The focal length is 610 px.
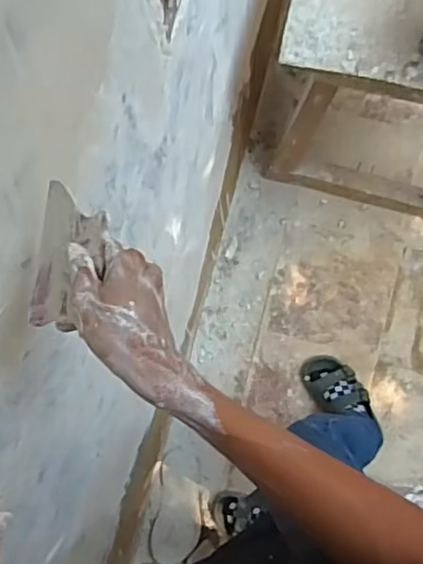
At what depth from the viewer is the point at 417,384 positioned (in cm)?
150.8

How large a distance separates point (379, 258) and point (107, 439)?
91.1 cm

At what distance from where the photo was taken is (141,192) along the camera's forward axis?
888mm

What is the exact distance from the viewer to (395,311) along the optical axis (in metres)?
1.55

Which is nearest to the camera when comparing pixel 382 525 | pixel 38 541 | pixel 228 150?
pixel 382 525

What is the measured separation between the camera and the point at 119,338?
0.42 m

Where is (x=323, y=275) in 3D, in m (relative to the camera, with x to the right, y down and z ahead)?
(0.285, -0.008, 1.582)

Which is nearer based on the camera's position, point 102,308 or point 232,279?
point 102,308

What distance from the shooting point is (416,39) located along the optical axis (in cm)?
114.1

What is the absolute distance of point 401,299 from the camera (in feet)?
5.11

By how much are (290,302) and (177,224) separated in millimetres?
533

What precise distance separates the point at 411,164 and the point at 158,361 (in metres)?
1.39

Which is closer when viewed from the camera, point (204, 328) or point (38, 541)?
point (38, 541)

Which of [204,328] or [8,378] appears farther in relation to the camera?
[204,328]

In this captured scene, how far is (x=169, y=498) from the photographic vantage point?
1.46 meters

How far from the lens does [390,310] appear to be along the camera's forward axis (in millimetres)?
1548

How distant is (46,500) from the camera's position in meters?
0.77

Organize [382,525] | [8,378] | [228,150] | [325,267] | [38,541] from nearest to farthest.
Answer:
[382,525] < [8,378] < [38,541] < [228,150] < [325,267]

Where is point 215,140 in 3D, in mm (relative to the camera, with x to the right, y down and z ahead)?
(9, -273, 1286)

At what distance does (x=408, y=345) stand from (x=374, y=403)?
16.6cm

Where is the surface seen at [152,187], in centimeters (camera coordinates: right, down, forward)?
(-8.6, -13.2, 93.7)

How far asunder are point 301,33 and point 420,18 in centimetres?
21.1

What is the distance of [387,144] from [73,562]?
125.6 cm
